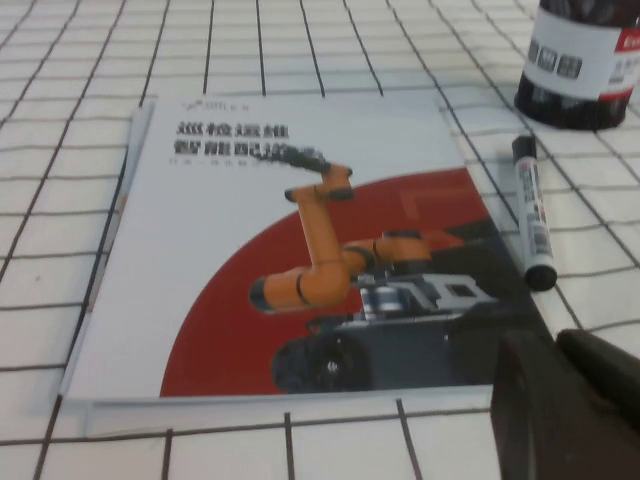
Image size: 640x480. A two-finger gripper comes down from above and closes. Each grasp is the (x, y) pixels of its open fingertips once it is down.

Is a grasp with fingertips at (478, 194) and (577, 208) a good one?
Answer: Yes

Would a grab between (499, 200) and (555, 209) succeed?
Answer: Yes

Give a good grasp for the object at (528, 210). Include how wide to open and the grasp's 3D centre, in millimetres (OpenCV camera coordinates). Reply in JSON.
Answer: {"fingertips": [[497, 201], [558, 208]], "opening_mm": 35, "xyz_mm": [128, -26, 364]}

